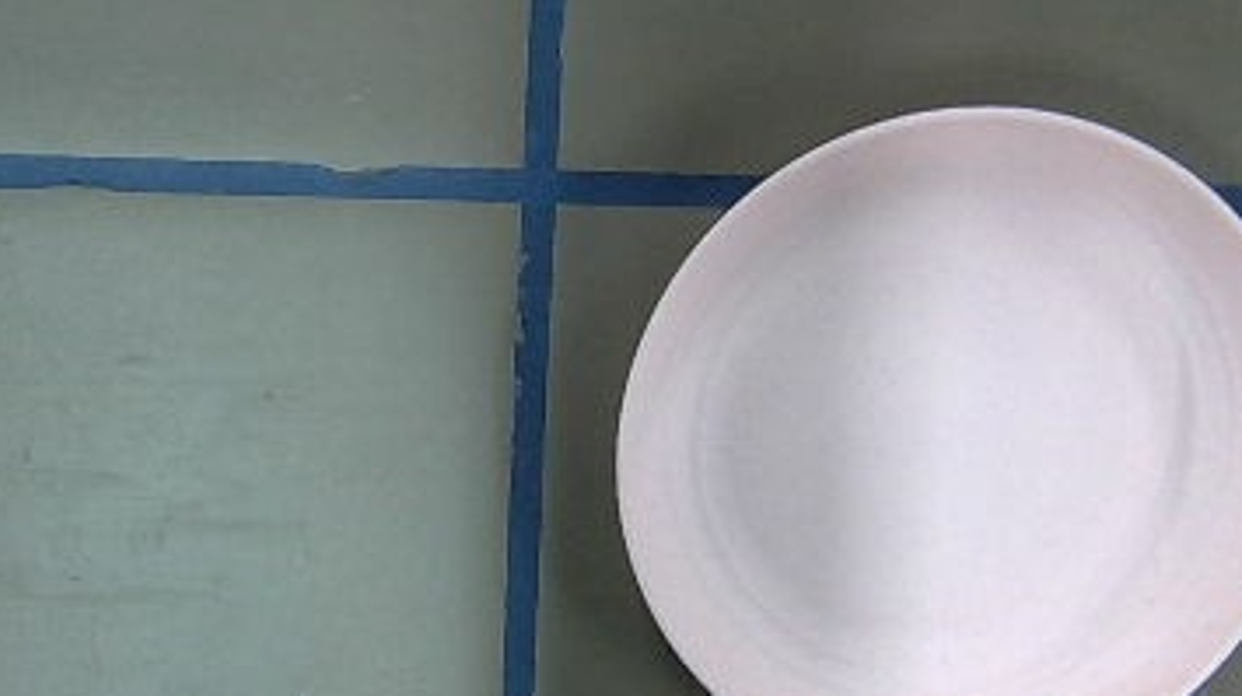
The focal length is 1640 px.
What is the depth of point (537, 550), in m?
0.499
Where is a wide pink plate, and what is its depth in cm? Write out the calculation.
Location: (967, 410)
Edges: (732, 212), (1199, 679)
Size in the image = √((1199 − 732)² + (679 − 212)²) = 660 px
Actual size ≈ 19.4 cm
Distance = focal length × actual size / size in the image = 1640 × 19.4 / 660 = 48.2 cm
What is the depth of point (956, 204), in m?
0.469
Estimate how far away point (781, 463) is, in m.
0.488
